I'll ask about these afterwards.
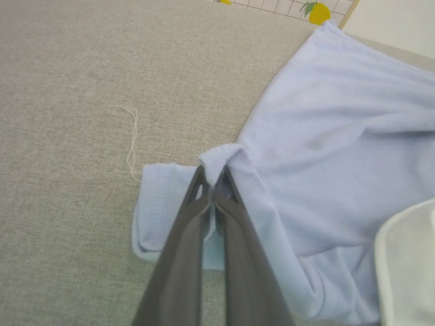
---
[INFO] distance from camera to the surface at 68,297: 12 centimetres
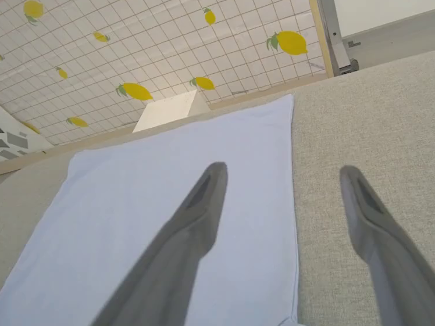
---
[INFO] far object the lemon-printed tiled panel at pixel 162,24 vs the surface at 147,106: the surface at 147,106
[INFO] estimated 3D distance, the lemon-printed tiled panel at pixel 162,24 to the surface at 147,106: 34 centimetres
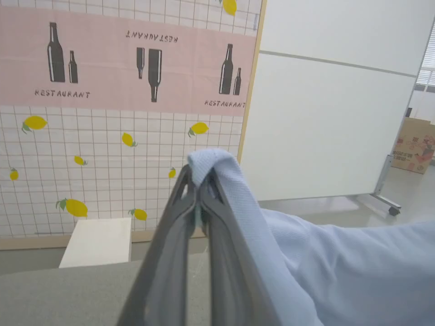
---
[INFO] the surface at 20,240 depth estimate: 81 centimetres
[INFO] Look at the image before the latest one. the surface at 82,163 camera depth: 56 centimetres
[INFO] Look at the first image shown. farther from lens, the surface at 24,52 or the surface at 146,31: the surface at 146,31
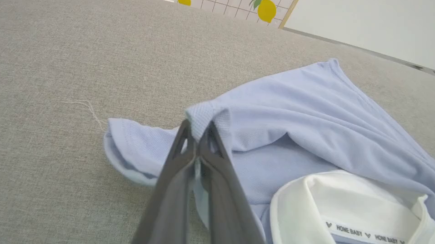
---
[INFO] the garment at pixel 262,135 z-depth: 23 centimetres
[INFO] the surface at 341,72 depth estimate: 36 centimetres
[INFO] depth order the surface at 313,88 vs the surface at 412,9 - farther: the surface at 412,9
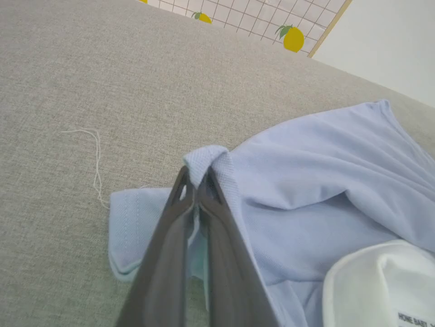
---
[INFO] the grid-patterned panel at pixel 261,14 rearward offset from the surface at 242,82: 50 centimetres
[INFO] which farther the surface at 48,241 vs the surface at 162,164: the surface at 162,164
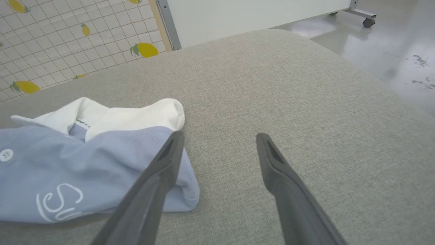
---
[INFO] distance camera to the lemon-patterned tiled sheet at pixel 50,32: 69 centimetres
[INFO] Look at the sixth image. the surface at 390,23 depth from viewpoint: 111 centimetres
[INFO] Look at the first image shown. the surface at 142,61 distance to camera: 21 centimetres
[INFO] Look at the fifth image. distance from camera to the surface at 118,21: 25 centimetres
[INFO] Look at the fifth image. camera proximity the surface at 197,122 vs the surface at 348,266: the surface at 348,266
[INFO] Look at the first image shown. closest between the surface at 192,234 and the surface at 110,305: the surface at 192,234
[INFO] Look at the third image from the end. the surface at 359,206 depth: 21 centimetres
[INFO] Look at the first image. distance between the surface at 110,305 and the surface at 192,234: 9 centimetres
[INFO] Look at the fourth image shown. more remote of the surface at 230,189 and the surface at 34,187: the surface at 34,187
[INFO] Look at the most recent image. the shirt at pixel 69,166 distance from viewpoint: 16 centimetres
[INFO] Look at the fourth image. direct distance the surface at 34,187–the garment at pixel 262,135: 20 centimetres
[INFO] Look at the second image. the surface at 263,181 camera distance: 33 centimetres
